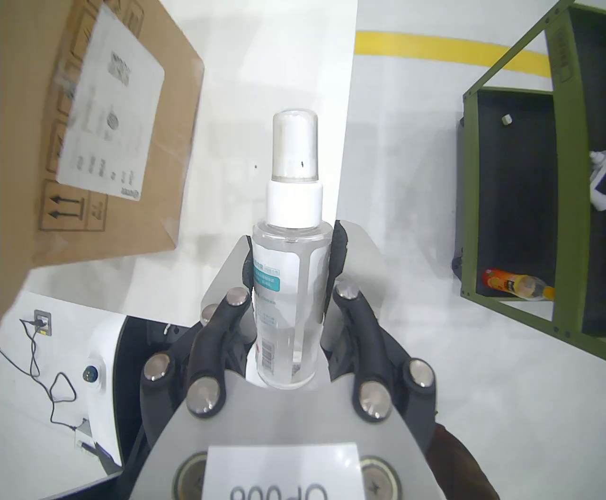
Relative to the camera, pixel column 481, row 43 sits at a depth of 30.7 inches.
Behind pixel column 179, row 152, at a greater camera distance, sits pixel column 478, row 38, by 20.8 inches.
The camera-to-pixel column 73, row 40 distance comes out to 4.7 inches.
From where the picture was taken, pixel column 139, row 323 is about 26.5 inches away.
